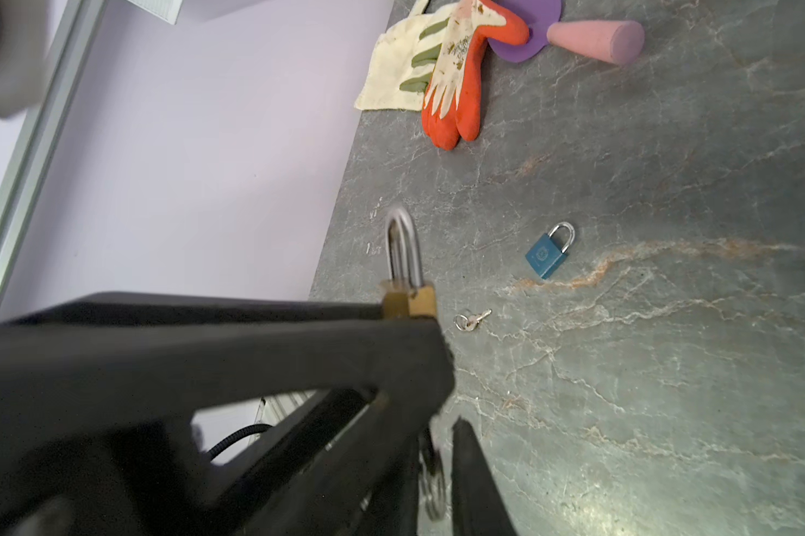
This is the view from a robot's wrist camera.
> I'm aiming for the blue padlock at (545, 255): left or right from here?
Right.
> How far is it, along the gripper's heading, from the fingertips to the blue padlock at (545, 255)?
0.180 m.
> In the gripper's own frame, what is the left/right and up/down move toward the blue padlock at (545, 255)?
Right: 0.088 m / down: 0.052 m.
